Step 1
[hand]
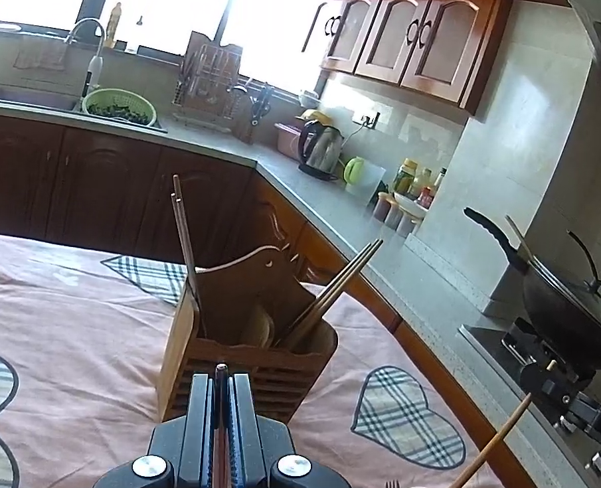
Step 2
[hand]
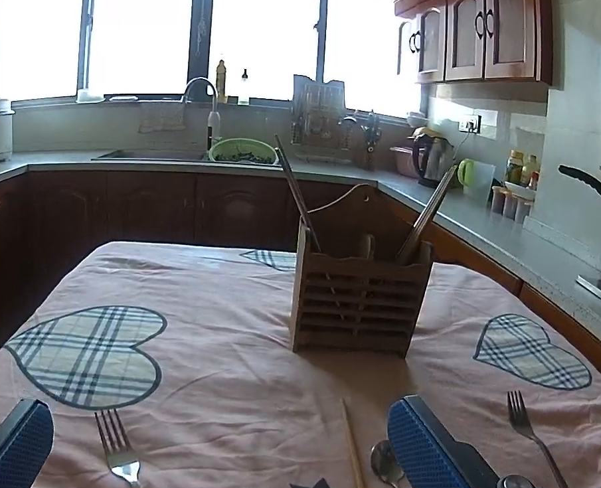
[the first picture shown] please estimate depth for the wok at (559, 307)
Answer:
Around 26.6 inches.
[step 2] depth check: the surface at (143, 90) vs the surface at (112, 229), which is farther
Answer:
That's the surface at (143, 90).
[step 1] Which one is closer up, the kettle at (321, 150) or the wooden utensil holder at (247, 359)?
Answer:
It's the wooden utensil holder.
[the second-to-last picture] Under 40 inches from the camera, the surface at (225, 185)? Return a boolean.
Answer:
false
